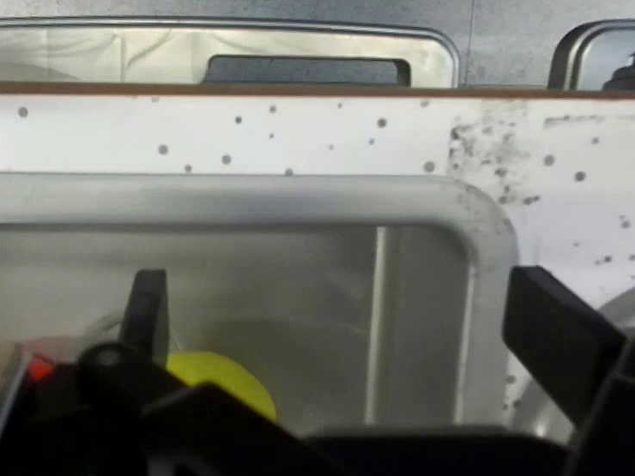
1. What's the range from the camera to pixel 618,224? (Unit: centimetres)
19.6 centimetres, roughly.
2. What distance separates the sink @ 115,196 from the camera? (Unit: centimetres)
Looks like 17.9 centimetres.
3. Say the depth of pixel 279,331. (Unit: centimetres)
Its depth is about 26.5 centimetres.
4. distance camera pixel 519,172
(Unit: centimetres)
The camera is 19.0 centimetres from pixel 519,172.
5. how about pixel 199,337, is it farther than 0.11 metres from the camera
yes
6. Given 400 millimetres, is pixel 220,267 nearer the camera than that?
yes
